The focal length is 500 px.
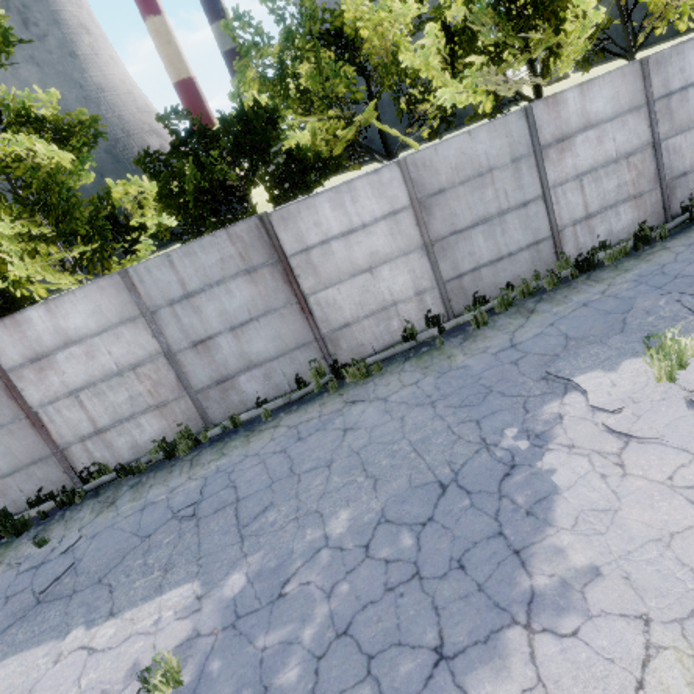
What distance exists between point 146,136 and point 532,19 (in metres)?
71.3

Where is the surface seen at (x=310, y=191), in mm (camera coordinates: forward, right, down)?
(13586, -968, -4276)

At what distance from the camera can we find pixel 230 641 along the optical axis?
19.1 ft

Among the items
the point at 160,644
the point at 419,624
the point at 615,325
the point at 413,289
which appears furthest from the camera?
the point at 413,289

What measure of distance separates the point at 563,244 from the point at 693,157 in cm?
373

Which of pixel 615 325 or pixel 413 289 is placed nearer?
pixel 615 325

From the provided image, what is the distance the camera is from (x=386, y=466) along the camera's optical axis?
294 inches

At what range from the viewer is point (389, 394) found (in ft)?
30.7

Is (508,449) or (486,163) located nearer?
(508,449)

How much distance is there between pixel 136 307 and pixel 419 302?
5.80 m

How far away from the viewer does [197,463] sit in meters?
9.93

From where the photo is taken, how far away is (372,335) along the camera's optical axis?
1102cm

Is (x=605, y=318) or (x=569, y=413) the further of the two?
(x=605, y=318)

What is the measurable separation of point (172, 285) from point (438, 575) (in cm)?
732

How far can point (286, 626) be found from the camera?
18.7 ft

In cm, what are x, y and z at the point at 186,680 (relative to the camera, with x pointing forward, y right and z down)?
(562, -169, 355)

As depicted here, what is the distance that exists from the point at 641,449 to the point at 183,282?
8.31m

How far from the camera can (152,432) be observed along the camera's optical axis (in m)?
10.9

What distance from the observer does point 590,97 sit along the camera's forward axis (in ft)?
33.3

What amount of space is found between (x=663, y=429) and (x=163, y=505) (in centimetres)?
788

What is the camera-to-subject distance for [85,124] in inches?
449

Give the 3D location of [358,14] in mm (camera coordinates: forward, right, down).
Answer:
(14297, 372, -9781)

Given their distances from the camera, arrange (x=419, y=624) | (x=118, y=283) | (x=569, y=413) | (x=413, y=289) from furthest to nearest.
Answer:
(x=413, y=289)
(x=118, y=283)
(x=569, y=413)
(x=419, y=624)
